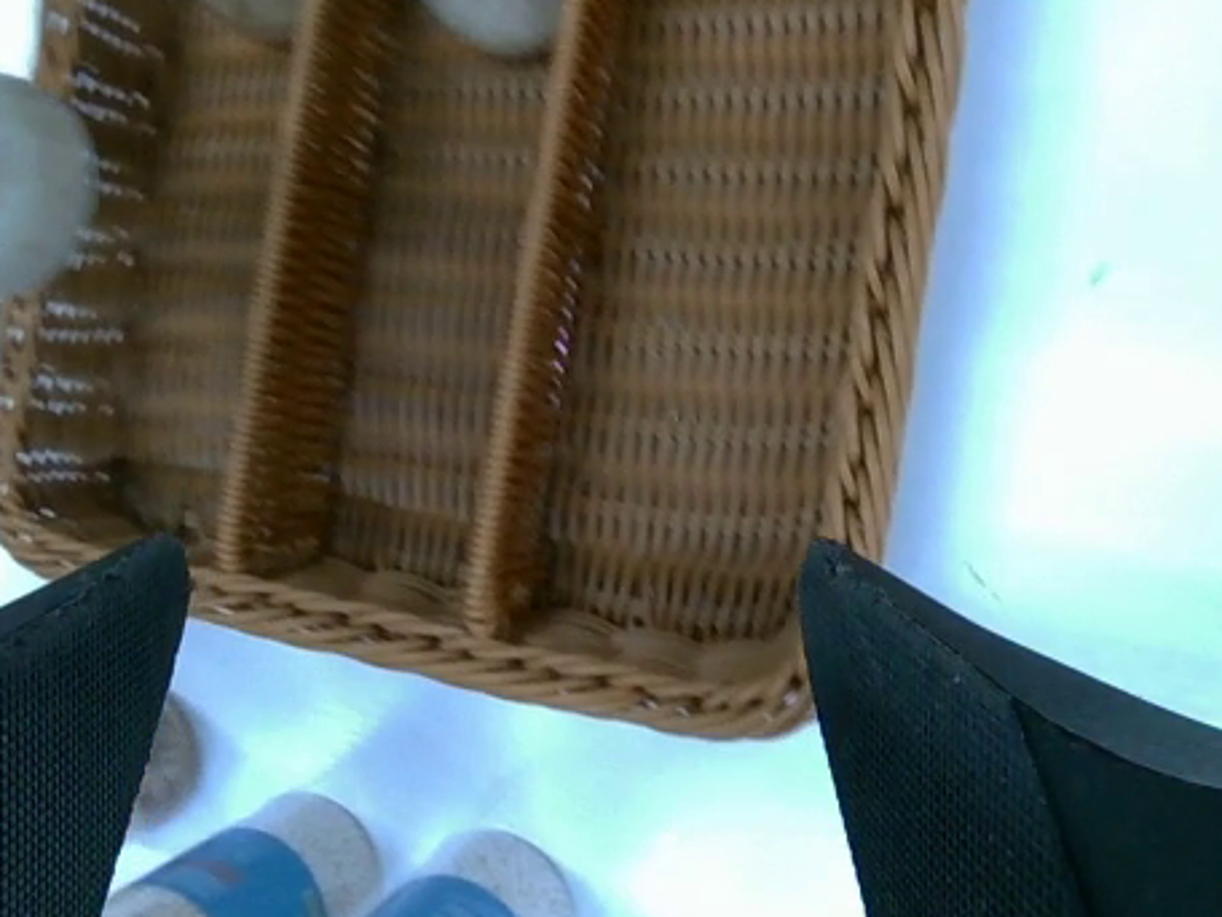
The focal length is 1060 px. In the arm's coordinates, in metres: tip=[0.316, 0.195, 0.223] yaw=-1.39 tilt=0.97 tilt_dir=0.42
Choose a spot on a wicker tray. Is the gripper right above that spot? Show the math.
Wicker tray: pixel (306, 290)
Spot straight below the gripper: (720, 519)
Gap right in the picture: about -0.127 m
Gap up in the picture: about 0.074 m
Picture right, in the arm's axes = (cos(yaw), sin(yaw)) = (cos(-1.39), sin(-1.39)) = (0.180, -0.984)
Picture up, in the arm's axes = (-sin(yaw), cos(yaw)) = (0.984, 0.180)
Move = gap right * picture right + gap up * picture up = -0.127 * (0.180, -0.984) + 0.074 * (0.984, 0.180) = (0.050, 0.138) m
Target = tip + move = (0.316, 0.195) + (0.050, 0.138) = (0.366, 0.333) m
Length of the move = sqrt(0.050^2 + 0.138^2) = 0.147 m
Lined up (within 0.02 m)? 0.147 >= 0.02, so no
